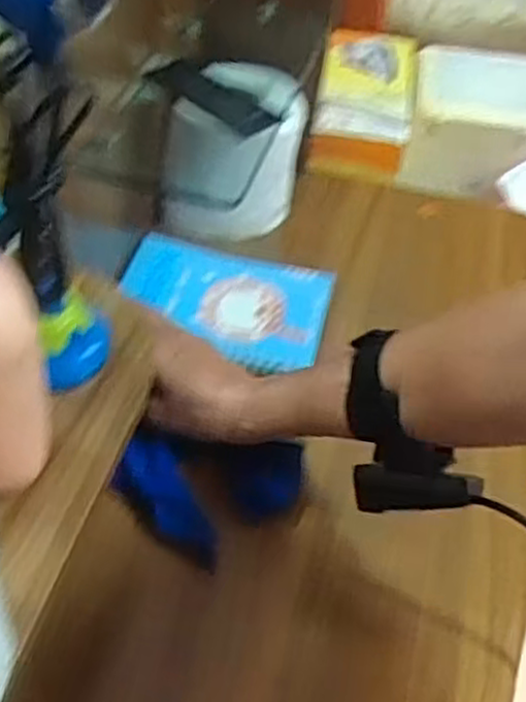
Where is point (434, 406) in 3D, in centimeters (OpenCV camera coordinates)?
(9.0, 3.0, 41.4)

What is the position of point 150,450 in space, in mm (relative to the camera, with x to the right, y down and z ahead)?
(-78, 69, 529)

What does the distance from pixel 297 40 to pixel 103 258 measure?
10.79 inches

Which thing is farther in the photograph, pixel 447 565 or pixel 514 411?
pixel 447 565

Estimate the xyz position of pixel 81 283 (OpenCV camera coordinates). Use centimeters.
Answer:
(-10.6, -3.9, 44.8)

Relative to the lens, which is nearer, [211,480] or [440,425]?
[440,425]

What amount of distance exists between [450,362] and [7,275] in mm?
222

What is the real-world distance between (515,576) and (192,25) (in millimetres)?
488

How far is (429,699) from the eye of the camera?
17.82 inches

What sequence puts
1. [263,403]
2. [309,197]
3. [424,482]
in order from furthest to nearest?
[309,197] → [263,403] → [424,482]

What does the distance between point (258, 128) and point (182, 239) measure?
0.174 m

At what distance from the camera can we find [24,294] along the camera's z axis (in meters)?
0.316

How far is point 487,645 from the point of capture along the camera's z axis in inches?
18.88

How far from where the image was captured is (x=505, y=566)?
0.510 metres

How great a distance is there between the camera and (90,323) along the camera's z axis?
0.431m

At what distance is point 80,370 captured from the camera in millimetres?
421

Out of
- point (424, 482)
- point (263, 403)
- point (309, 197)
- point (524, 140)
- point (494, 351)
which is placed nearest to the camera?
point (494, 351)

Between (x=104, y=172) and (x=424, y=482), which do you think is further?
(x=104, y=172)

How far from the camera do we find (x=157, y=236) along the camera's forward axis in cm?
70.7

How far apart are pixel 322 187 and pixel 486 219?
0.170m

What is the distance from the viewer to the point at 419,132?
831 millimetres

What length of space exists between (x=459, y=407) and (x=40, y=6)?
267 mm

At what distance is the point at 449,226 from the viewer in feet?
2.574
